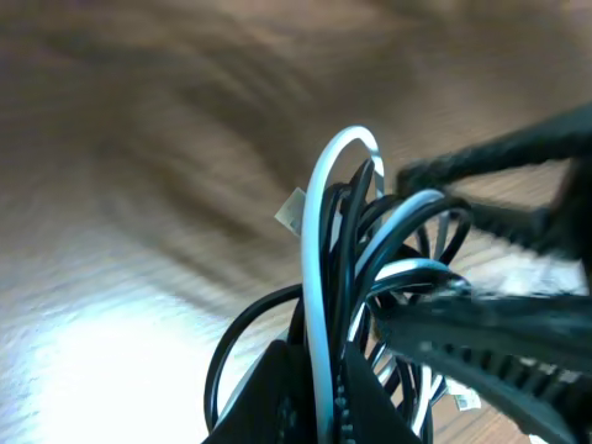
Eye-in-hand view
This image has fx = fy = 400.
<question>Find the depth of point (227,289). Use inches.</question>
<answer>7.6</answer>
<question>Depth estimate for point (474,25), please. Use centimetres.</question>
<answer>26.2</answer>
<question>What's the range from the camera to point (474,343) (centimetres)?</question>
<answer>9.3</answer>
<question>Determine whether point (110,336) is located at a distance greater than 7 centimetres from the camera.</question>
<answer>yes</answer>
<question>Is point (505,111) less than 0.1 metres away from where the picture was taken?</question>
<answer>no</answer>
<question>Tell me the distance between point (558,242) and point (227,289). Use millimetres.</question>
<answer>144</answer>
